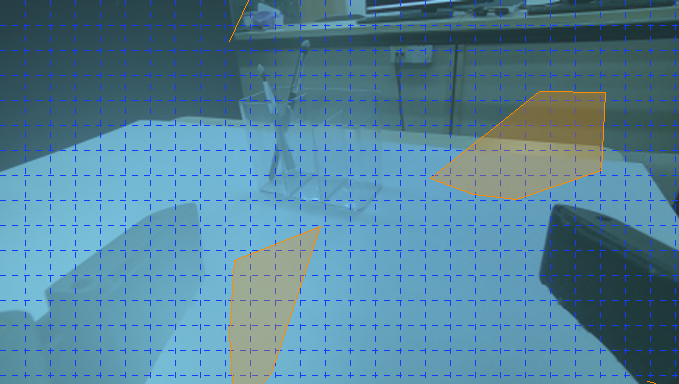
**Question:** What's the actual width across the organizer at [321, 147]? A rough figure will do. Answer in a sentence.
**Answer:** The organizer at [321, 147] has a width of 14 cm.

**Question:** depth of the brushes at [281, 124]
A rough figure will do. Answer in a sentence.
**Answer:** The brushes at [281, 124] sit 32 cm from the camera.

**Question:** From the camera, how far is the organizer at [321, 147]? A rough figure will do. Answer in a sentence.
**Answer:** The scene depth at the organizer at [321, 147] is 31 cm.

